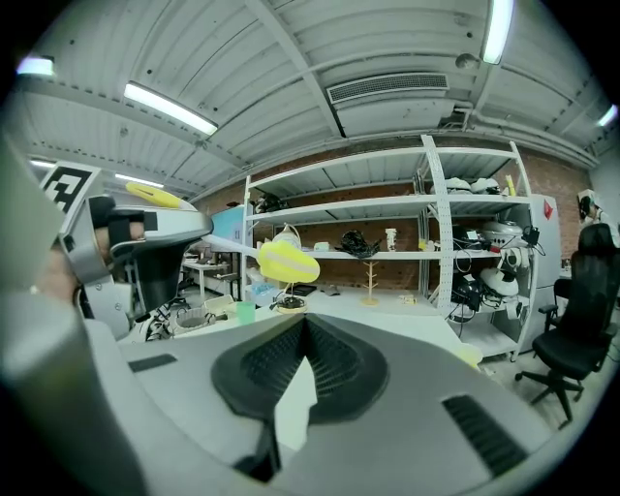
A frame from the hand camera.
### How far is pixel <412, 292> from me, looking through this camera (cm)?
139.7 centimetres

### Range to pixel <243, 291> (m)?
1.736 metres

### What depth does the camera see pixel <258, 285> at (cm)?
162.5 centimetres

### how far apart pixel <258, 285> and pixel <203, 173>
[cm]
334.3 centimetres

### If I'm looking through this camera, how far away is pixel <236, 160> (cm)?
261.3 centimetres

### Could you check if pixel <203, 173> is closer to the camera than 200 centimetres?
no

